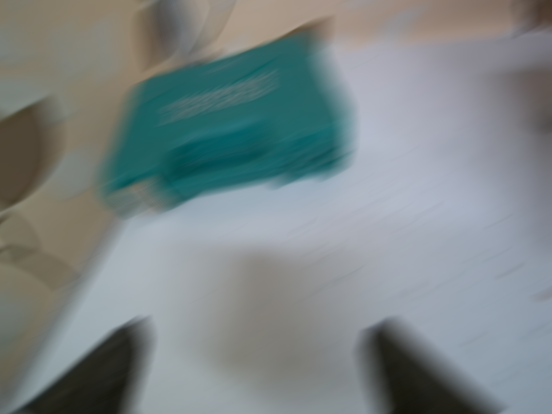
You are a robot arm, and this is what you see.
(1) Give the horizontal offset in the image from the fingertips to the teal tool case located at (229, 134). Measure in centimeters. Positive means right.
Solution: -2.6
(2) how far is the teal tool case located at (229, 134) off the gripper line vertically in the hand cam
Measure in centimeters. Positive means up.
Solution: 3.5
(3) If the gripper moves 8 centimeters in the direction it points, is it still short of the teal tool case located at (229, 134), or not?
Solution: Yes.
